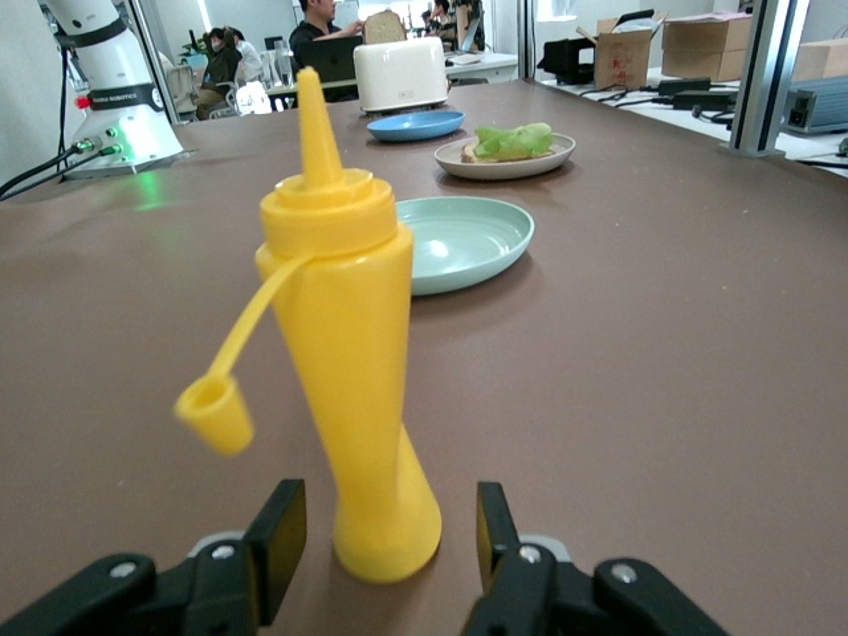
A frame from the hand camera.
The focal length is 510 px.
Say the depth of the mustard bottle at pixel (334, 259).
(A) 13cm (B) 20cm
A
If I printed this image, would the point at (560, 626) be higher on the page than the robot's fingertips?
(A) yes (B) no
B
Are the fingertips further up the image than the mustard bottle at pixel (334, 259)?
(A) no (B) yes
A
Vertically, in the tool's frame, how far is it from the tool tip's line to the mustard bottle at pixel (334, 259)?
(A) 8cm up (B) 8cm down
A
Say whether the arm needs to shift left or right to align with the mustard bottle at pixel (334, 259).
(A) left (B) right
A
